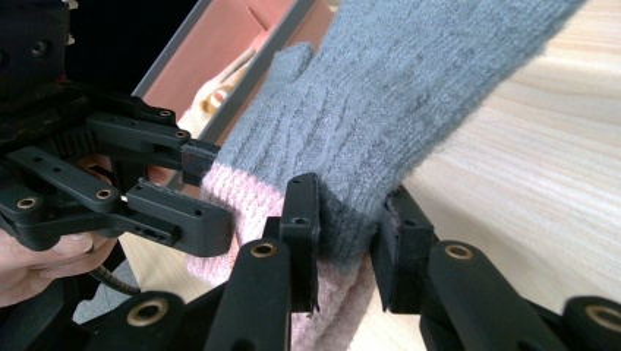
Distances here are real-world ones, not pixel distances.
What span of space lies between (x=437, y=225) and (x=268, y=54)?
0.640 feet

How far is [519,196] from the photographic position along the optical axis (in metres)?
0.20

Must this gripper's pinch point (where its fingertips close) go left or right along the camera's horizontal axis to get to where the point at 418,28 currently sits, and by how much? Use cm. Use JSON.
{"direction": "right", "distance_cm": 2.5}

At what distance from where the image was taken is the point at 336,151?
0.10 metres

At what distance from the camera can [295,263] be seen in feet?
0.23

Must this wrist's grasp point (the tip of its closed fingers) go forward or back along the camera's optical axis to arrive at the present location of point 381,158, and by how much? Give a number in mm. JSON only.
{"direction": "back", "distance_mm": 20}

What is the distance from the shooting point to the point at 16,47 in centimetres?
13.4

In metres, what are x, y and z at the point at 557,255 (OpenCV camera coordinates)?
(0.143, 0.046, 0.182)

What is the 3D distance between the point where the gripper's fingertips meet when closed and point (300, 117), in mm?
32

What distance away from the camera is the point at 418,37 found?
98 mm

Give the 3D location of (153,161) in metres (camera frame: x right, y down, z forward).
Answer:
(-0.082, -0.007, 0.165)

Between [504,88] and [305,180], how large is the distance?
0.22 meters

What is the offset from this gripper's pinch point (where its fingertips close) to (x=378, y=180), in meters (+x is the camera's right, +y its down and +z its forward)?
(0.011, -0.005, -0.021)

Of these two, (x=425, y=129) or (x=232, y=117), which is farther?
(x=232, y=117)

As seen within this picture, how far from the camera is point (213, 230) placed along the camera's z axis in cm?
12.1

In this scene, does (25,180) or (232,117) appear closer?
(25,180)

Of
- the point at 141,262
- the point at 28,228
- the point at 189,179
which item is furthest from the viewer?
the point at 141,262

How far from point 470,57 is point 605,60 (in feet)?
0.65

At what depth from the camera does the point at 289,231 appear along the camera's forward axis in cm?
7.0

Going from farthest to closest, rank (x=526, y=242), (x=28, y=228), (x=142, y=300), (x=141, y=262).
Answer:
1. (x=141, y=262)
2. (x=526, y=242)
3. (x=28, y=228)
4. (x=142, y=300)

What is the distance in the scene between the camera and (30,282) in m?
0.17

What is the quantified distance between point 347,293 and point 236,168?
6.2 centimetres

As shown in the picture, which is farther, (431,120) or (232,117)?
(232,117)

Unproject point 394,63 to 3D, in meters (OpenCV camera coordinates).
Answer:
(0.027, -0.036, 0.101)

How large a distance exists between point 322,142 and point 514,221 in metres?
0.16

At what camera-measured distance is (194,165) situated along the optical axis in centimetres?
15.4

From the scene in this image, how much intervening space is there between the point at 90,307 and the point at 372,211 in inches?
67.43
